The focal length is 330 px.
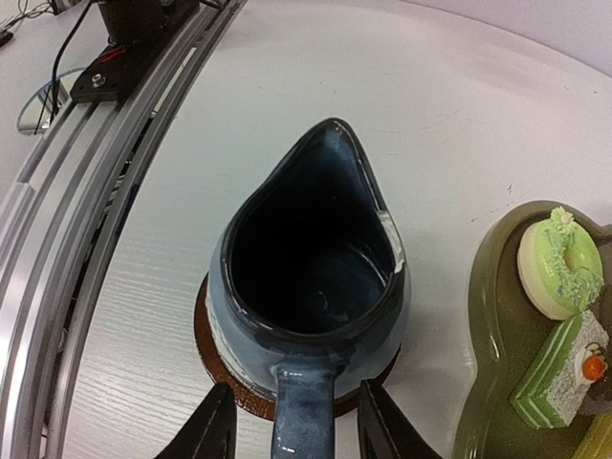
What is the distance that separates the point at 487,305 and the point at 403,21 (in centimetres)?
34.7

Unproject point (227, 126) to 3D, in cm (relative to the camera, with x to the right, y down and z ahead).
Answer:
(-5.5, -7.9, 23.9)

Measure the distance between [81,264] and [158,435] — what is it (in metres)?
0.120

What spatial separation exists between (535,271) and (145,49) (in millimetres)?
365

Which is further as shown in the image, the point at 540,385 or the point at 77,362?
the point at 77,362

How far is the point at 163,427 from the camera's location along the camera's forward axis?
14.2 cm

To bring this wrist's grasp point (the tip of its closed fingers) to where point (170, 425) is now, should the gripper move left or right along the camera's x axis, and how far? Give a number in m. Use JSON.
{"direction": "left", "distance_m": 0.067}

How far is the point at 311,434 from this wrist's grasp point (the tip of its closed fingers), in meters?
0.021

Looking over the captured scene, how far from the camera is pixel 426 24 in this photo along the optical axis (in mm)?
338

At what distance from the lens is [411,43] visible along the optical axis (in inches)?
12.15

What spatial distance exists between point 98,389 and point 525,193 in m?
0.324

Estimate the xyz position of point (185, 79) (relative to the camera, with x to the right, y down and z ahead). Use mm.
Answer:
(-104, -139, 270)

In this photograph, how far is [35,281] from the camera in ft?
0.544

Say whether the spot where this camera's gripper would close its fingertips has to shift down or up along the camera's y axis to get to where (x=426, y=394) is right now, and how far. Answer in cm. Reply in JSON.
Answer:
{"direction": "down", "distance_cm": 3.6}

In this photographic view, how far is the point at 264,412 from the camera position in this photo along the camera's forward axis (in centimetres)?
14.2

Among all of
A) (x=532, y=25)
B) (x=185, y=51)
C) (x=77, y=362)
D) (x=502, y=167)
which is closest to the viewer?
(x=77, y=362)

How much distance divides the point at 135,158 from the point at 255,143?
0.310 feet

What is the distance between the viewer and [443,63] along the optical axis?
29.3 cm

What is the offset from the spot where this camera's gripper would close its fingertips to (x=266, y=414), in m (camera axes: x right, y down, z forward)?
(-0.015, 0.037, 0.048)

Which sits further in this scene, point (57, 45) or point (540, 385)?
point (57, 45)

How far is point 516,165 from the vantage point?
229 millimetres

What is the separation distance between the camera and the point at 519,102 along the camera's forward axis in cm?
27.2

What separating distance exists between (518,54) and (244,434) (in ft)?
1.635

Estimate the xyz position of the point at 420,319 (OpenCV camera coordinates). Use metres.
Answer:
(0.068, 0.051, 0.173)

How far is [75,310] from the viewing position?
172 millimetres

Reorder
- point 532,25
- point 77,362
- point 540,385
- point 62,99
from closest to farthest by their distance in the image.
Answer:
point 540,385 → point 77,362 → point 62,99 → point 532,25
